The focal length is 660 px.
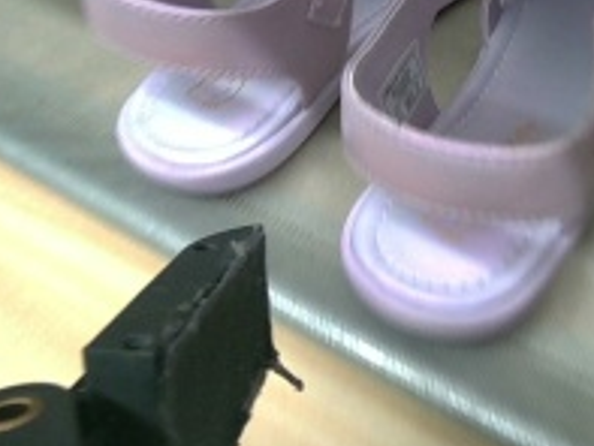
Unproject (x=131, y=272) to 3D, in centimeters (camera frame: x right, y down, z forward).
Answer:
(-4.5, 1.4, 19.8)

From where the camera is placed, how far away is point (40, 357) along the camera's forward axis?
0.19m

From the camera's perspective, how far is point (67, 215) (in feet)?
0.71

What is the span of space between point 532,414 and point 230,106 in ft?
0.40

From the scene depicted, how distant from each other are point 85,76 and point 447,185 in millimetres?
161

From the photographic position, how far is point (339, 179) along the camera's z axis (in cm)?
19.7

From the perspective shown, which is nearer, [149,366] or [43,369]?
[149,366]

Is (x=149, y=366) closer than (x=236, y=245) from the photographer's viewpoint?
Yes

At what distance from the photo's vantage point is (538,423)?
14.0 cm

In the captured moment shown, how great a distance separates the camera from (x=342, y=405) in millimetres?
162

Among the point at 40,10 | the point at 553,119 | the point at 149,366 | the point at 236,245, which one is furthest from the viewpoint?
the point at 40,10

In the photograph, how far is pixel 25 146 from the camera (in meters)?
0.22

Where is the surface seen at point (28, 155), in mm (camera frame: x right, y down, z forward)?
(-80, -21, 221)

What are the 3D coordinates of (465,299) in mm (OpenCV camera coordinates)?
(41, 19, 154)

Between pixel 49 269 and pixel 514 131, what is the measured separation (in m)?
0.14

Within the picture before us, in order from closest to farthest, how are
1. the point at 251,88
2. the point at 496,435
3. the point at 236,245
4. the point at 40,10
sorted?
the point at 236,245, the point at 496,435, the point at 251,88, the point at 40,10

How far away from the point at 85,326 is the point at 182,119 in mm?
64

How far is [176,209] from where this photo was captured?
0.651 feet

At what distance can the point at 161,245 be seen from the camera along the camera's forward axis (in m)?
0.19

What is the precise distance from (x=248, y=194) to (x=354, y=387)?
0.221ft

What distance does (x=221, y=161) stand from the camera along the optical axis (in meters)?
0.19

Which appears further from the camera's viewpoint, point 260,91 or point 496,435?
point 260,91
